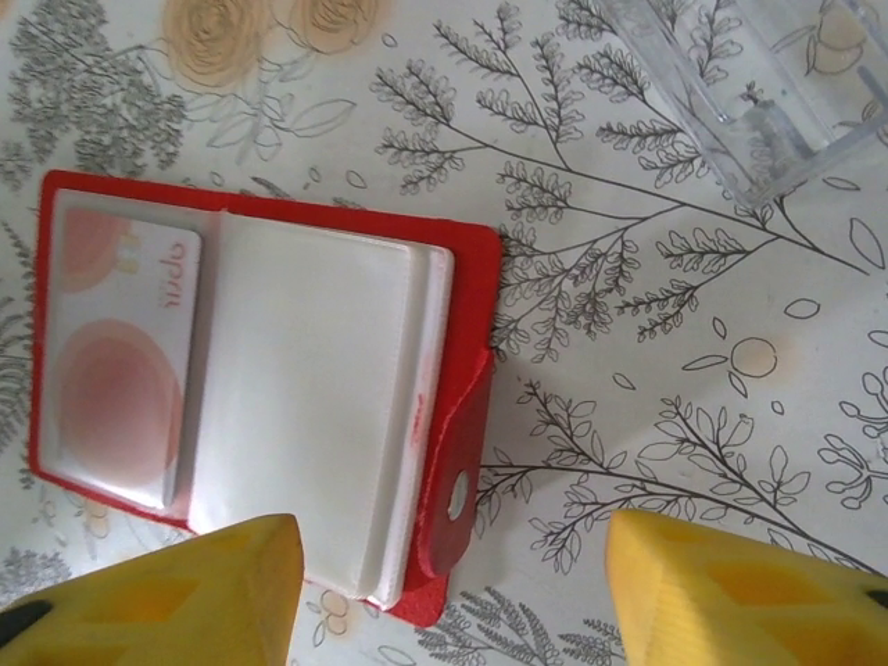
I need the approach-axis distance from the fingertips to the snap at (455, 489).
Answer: Close to 3.1 centimeters.
